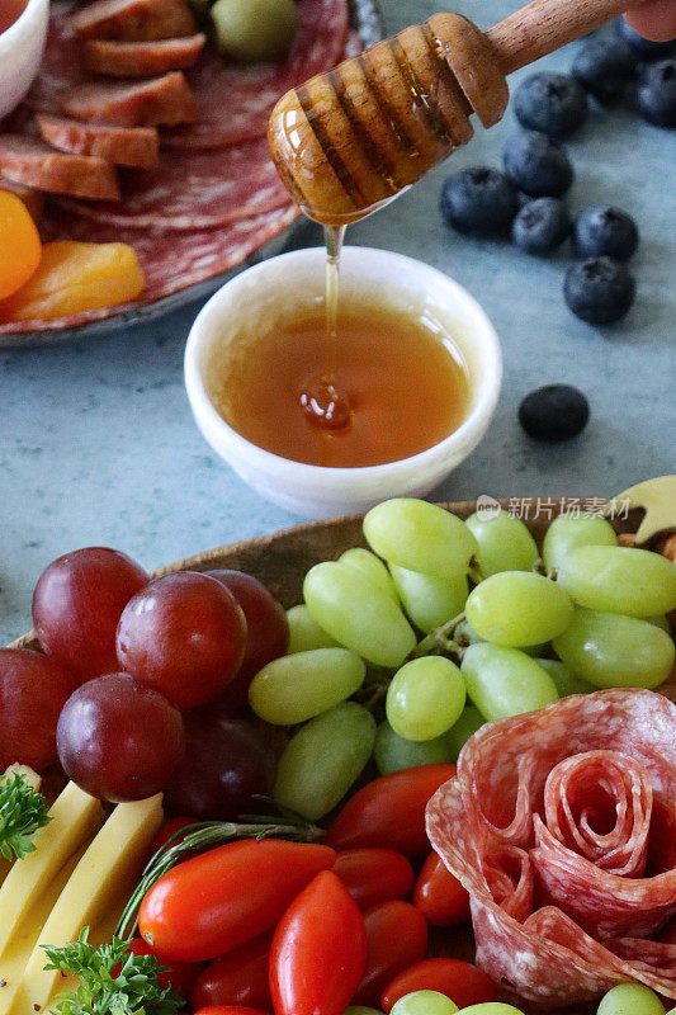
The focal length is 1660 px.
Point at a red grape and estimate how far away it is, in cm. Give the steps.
Position in the image: (183, 637)
Edge pixels: (165, 575), (202, 702)
Span in pixels = sqrt((202 - 165)^2 + (702 - 575)^2) = 132 px
True span ≈ 2.5 cm
Depth = focal length * true span / span in pixels = 1660 * 2.5 / 132 = 31.4 cm
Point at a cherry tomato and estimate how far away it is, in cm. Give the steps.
Position in the image: (227, 897)
Edge pixels: (143, 935), (331, 849)
Span in pixels = sqrt((331 - 143)^2 + (935 - 849)^2) = 207 px
True span ≈ 3.7 cm
Depth = focal length * true span / span in pixels = 1660 * 3.7 / 207 = 29.7 cm
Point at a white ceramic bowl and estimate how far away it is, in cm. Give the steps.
Position in the image: (358, 284)
Edge pixels: (188, 393), (500, 355)
Span in pixels = sqrt((500 - 188)^2 + (393 - 355)^2) = 314 px
True span ≈ 7.7 cm
Depth = focal length * true span / span in pixels = 1660 * 7.7 / 314 = 40.7 cm
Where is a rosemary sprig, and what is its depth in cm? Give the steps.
Position in the image: (204, 843)
Edge pixels: (116, 929), (313, 825)
Span in pixels = sqrt((313 - 116)^2 + (929 - 825)^2) = 223 px
True span ≈ 4.1 cm
Depth = focal length * true span / span in pixels = 1660 * 4.1 / 223 = 30.5 cm
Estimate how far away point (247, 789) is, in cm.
32.1
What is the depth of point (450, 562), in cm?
34.4
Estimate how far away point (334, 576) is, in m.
0.34
